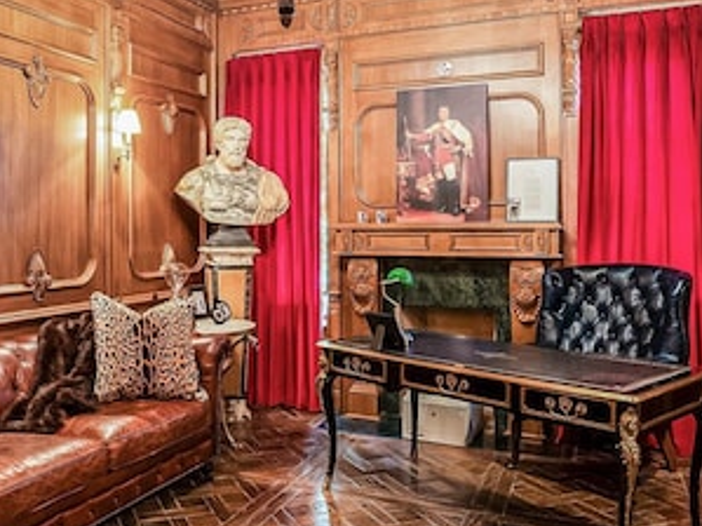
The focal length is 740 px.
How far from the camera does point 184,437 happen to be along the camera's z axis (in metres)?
3.95

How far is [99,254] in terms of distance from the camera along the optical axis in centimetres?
480

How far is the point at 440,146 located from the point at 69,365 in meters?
3.11

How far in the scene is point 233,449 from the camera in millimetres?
4826

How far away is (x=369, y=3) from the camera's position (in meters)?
5.82

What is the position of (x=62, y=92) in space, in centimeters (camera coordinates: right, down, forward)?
(-183, -108, 448)

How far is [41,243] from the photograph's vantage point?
4.29 meters

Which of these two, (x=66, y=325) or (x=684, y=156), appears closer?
(x=66, y=325)

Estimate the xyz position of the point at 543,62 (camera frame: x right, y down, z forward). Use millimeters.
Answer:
(1304, -1399, 5452)

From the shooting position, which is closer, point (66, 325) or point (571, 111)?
point (66, 325)

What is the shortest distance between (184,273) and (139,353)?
123cm

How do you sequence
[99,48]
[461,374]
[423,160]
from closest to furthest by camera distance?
[461,374] < [99,48] < [423,160]

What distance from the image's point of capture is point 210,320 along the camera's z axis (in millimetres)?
5210

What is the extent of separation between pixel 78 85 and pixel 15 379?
79.6 inches

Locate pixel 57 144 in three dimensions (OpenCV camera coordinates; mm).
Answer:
(-1837, -742, 4433)

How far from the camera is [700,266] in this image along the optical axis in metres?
5.13

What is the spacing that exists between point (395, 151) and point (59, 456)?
3.56m

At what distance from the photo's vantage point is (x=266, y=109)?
19.7 ft

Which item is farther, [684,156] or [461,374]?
[684,156]

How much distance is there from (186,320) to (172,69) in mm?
2418

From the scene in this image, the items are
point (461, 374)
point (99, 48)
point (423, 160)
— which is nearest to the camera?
point (461, 374)

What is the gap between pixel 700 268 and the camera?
16.8ft

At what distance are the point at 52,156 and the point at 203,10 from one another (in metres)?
2.24
